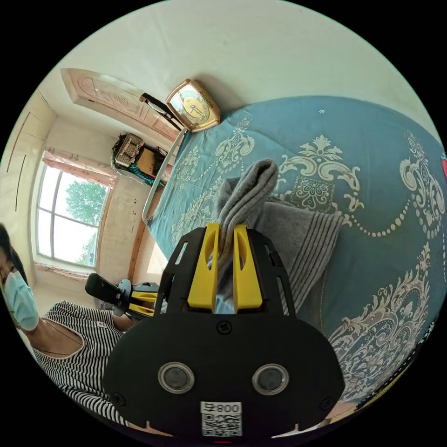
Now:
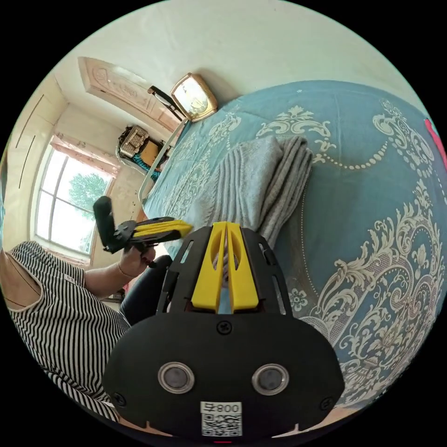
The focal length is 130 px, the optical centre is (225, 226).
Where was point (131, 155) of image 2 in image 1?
[127, 165]
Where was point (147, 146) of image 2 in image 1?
[143, 154]
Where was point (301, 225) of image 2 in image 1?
[322, 290]
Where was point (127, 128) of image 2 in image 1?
[120, 137]
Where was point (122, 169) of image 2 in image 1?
[119, 179]
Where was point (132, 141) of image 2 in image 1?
[127, 151]
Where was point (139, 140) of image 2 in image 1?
[134, 149]
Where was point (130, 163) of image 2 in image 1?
[126, 173]
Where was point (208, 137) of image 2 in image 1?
[215, 157]
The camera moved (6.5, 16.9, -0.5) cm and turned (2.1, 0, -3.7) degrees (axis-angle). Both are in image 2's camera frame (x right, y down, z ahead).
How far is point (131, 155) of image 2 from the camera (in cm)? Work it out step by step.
Match in image 1: (127, 165)
Lens distortion: too large to triangulate
Depth ≈ 167.3 cm
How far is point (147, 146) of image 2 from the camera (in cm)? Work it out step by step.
Match in image 1: (143, 154)
Lens distortion: too large to triangulate
Depth ≈ 183.2 cm
